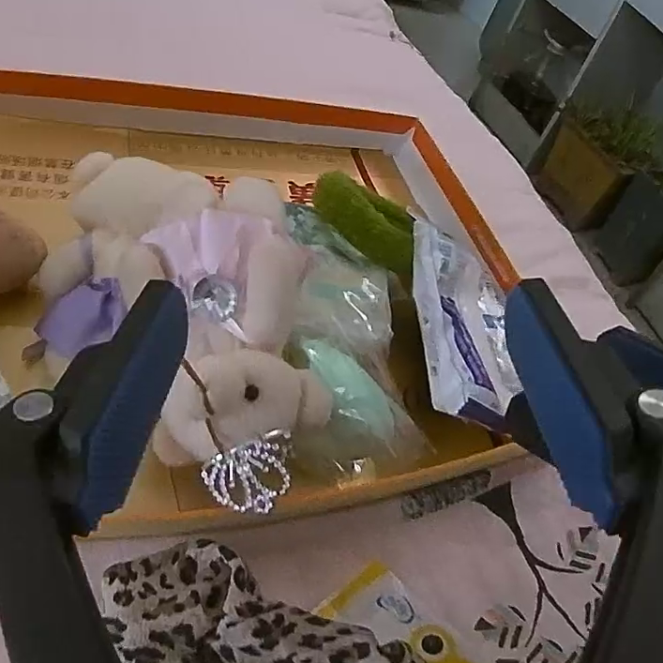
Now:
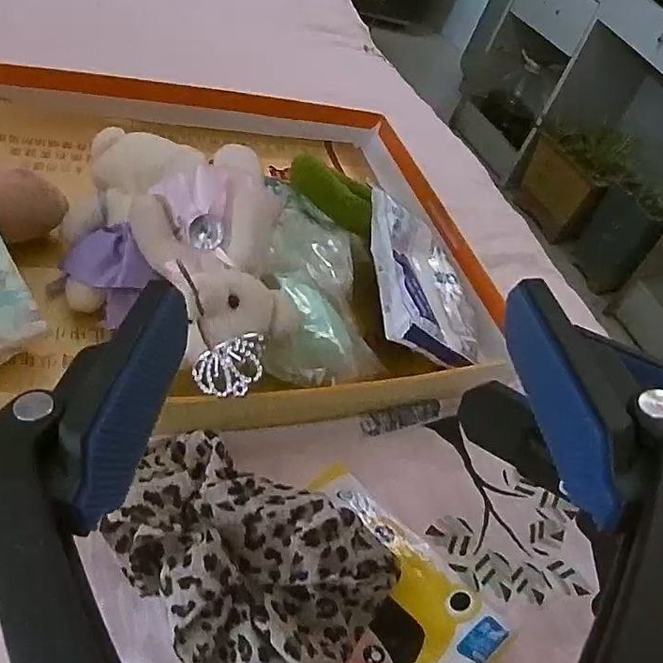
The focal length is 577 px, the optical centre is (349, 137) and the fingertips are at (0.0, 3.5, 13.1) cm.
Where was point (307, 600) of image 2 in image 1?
out of view
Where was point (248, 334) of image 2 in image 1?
[271, 432]
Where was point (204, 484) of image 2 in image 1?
[223, 622]
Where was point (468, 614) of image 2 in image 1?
out of view
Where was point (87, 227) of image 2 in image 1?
[69, 281]
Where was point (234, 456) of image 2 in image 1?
[257, 571]
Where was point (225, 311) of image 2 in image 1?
[241, 407]
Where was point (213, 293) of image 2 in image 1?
[226, 384]
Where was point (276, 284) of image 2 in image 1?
[303, 360]
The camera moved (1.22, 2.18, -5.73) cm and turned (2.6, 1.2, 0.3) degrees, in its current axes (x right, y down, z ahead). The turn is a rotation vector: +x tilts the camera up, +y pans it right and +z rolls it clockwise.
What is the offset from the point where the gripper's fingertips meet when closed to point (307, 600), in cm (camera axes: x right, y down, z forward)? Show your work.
Match in image 1: out of view, so can't triangulate
Estimated depth: about 14.0 cm
Right of the camera: about -1.4 cm
Down from the camera: about 14.8 cm
Offset = (right, down, depth) - fingertips = (-1.4, 14.8, 14.0) - (0.0, 3.5, 13.1) = (-1.4, 11.3, 0.9) cm
Between the fingers? no
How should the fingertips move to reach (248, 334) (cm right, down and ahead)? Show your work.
Match in image 1: (271, 432)
Lens distortion: too large to triangulate
Estimated depth: about 21.2 cm
Right of the camera: about -3.9 cm
Down from the camera: about 7.6 cm
Offset = (right, down, depth) - fingertips = (-3.9, 7.6, 21.2) - (0.0, 3.5, 13.1) = (-3.9, 4.1, 8.1) cm
Between the fingers? no
